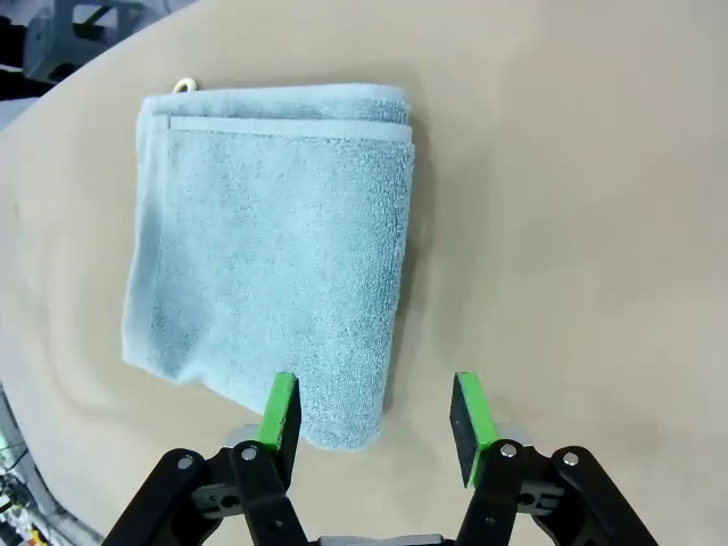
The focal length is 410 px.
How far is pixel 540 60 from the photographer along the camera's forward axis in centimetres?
15.6

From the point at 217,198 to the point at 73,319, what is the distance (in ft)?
0.792

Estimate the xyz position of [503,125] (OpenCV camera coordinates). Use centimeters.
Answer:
(6.2, -7.1, 17.0)

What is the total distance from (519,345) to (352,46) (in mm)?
171

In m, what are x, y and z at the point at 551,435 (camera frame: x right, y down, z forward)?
(0.100, 0.082, 0.196)

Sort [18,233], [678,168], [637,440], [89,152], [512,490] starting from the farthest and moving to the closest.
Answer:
1. [18,233]
2. [89,152]
3. [637,440]
4. [678,168]
5. [512,490]

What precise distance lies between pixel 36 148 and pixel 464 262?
0.400 metres

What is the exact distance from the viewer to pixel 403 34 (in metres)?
0.173

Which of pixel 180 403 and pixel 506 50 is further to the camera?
pixel 180 403

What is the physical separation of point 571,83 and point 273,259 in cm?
16.9

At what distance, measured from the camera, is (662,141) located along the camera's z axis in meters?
0.145

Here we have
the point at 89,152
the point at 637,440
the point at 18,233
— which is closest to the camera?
the point at 637,440

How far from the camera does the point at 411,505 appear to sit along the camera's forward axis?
24.0 centimetres

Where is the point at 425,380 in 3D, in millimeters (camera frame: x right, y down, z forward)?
(32, 52, 213)

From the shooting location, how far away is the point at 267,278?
21.3cm

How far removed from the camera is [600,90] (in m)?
0.150

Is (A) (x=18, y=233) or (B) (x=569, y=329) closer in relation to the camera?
(B) (x=569, y=329)

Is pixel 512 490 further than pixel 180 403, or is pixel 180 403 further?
pixel 180 403

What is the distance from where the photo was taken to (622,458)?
0.604 feet

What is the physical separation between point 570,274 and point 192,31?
10.16 inches

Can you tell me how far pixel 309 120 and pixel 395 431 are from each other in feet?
0.573

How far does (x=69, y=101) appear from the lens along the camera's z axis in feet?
0.859

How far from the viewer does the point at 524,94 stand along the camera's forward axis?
0.534ft
